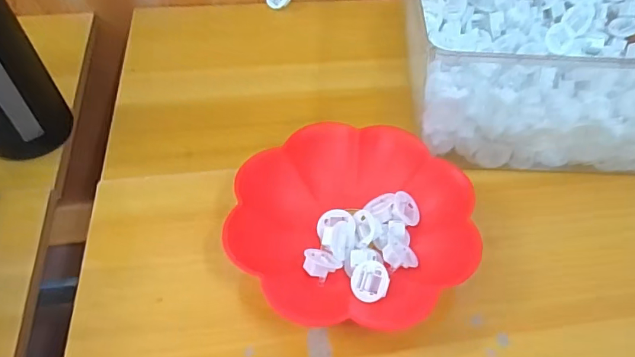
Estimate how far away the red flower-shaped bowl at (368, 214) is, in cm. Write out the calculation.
Edge pixels: (222, 232), (480, 234)
True size ≈ 22.1 cm
Apparent size = √((480 - 222)² + (234 - 232)²) = 258 px
Focal length ≈ 450 px
Distance = focal length · true size / apparent size = 450 · 22.1 / 258 = 38.5 cm
